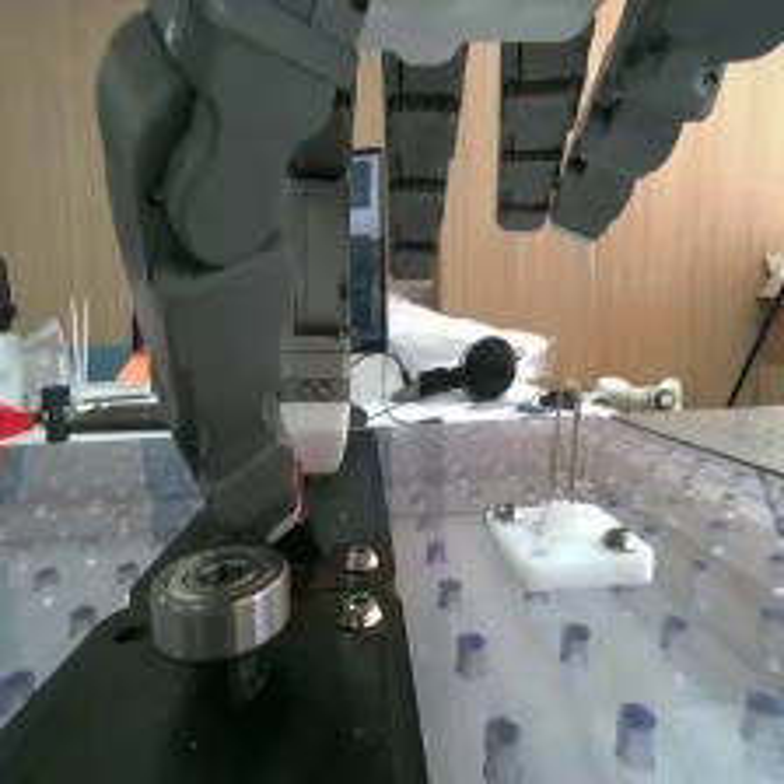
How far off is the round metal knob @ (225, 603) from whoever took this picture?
78 mm
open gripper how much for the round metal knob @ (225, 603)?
22 mm
